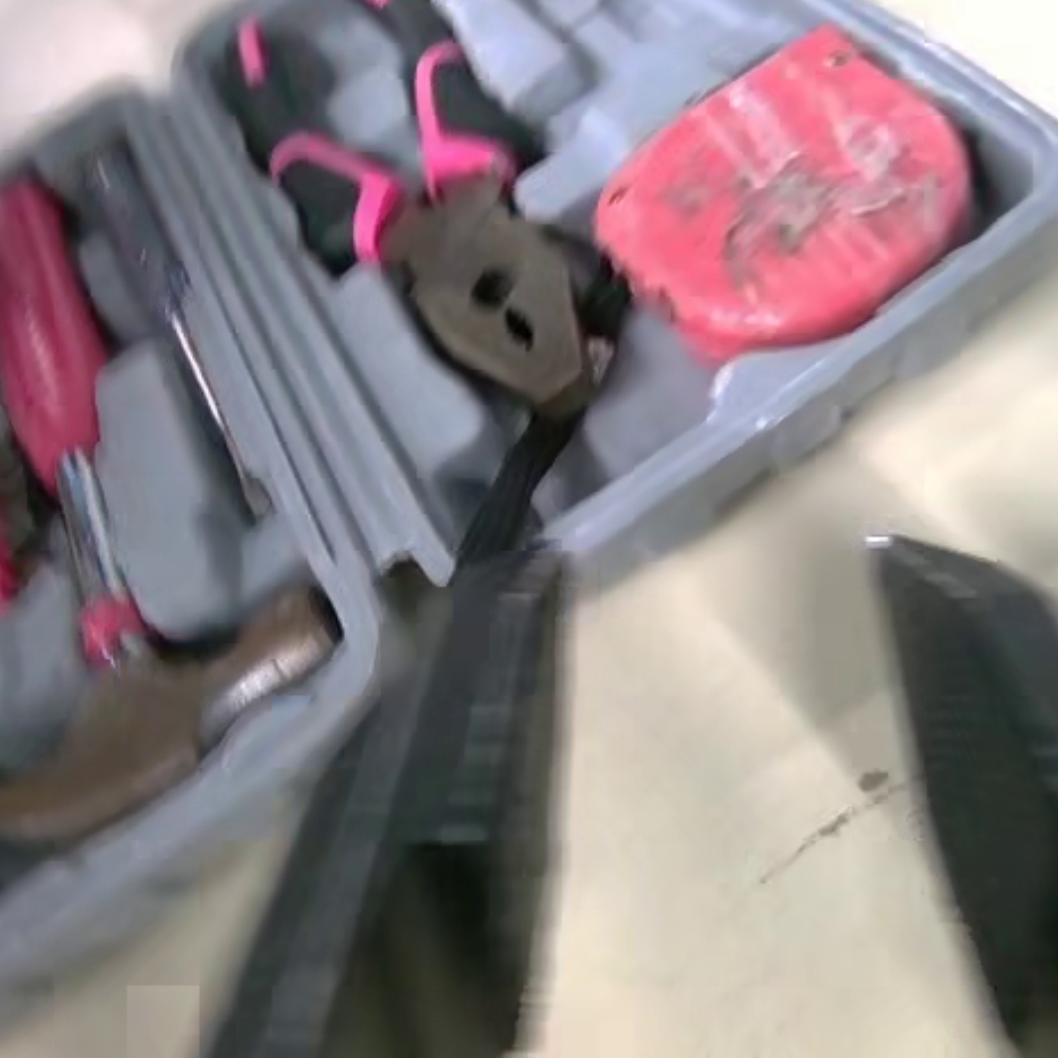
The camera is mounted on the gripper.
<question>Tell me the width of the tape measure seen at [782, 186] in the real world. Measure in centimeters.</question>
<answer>about 5.4 cm</answer>
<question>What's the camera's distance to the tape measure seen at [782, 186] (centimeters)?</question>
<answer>about 14.4 cm</answer>
